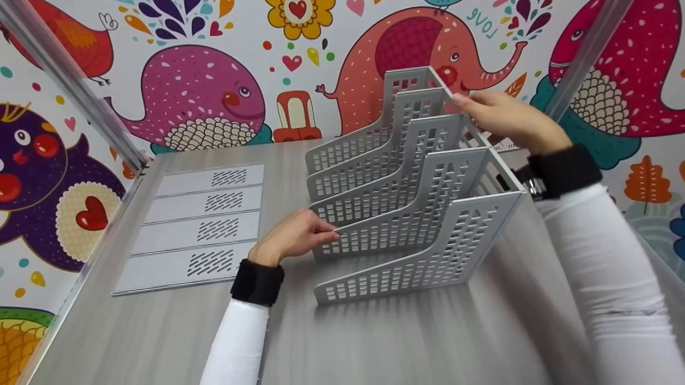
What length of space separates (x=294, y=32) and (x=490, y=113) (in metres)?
0.45

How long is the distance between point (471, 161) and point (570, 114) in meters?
0.60

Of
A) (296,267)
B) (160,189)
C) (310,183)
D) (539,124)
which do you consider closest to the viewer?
(539,124)

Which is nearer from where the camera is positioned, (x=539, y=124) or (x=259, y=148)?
(x=539, y=124)

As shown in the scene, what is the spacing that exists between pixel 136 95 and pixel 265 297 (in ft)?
2.01

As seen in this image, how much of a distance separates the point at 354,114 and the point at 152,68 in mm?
492

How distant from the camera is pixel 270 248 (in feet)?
1.36

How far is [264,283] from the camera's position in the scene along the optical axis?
1.314 ft

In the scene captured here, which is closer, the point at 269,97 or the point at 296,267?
the point at 296,267

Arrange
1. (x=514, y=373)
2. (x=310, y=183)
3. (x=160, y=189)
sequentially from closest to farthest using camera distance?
1. (x=514, y=373)
2. (x=310, y=183)
3. (x=160, y=189)

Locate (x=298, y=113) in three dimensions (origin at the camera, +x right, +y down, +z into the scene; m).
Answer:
(-0.121, -0.201, 0.757)

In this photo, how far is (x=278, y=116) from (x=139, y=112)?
350 mm

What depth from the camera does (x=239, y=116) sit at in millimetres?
751

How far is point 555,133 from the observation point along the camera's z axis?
33.5 centimetres

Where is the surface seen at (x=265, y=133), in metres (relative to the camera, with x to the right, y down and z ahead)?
(-0.223, -0.154, 0.796)

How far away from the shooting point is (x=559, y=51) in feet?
2.25

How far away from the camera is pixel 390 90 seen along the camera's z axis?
22.33 inches

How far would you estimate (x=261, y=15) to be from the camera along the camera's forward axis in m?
0.58

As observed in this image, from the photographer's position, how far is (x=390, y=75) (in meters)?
0.54

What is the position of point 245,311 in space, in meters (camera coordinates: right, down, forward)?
(-0.135, 0.171, 0.385)

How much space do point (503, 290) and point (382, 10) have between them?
598 millimetres

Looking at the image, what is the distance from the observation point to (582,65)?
2.253ft

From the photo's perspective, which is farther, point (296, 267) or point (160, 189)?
point (160, 189)
